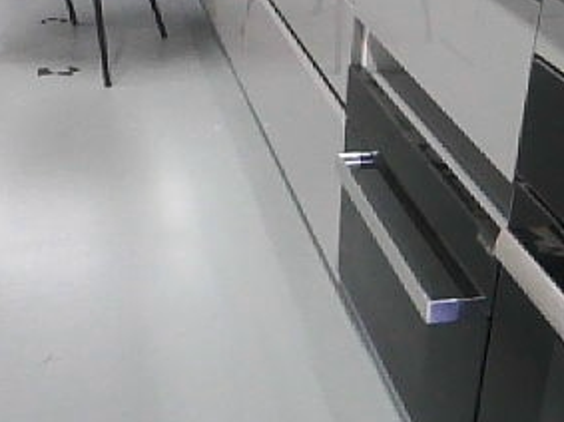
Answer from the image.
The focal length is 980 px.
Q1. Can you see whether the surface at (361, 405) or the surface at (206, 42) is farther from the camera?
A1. The surface at (206, 42) lies farther out.

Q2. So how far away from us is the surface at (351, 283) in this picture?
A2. Estimated at 5.4ft.

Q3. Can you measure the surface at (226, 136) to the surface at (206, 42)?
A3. 2.5ft

